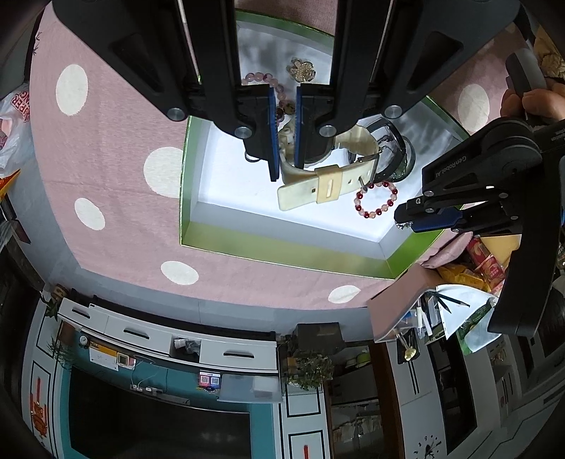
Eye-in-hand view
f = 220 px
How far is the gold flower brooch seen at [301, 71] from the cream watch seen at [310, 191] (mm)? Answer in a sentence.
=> distance from the gold flower brooch seen at [301, 71] to the cream watch seen at [310, 191] is roughly 120 mm
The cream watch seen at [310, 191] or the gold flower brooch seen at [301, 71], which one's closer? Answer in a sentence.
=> In the depth comparison of the gold flower brooch seen at [301, 71] and the cream watch seen at [310, 191], the closer one is the cream watch.
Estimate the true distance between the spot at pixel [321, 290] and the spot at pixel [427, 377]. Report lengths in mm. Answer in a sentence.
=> A string stretched from the spot at pixel [321, 290] to the spot at pixel [427, 377] would measure 2900 mm.
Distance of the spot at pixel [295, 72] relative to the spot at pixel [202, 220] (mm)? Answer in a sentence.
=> In the real scene, the spot at pixel [202, 220] and the spot at pixel [295, 72] are separated by 177 mm, point to point.
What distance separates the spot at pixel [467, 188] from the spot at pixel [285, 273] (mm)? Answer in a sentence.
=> As the crow flies, the spot at pixel [467, 188] to the spot at pixel [285, 273] is 312 mm.
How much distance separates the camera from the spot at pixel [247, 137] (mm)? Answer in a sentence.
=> The spot at pixel [247, 137] lies at roughly 80 mm from the camera.
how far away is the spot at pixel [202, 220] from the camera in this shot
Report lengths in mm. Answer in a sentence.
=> Looking through the camera, the spot at pixel [202, 220] is about 229 mm away.
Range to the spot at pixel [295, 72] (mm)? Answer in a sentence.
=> The camera's distance to the spot at pixel [295, 72] comes out to 150 mm.
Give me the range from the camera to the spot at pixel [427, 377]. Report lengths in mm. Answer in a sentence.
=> The distance between the lens and the spot at pixel [427, 377] is 1852 mm.
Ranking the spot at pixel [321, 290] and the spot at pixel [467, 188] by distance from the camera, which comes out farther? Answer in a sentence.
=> Depth comparison of the spot at pixel [321, 290] and the spot at pixel [467, 188]: the farther is the spot at pixel [321, 290].
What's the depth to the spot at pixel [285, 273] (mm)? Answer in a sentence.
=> From the viewpoint of this photo, the spot at pixel [285, 273] is 368 mm away.
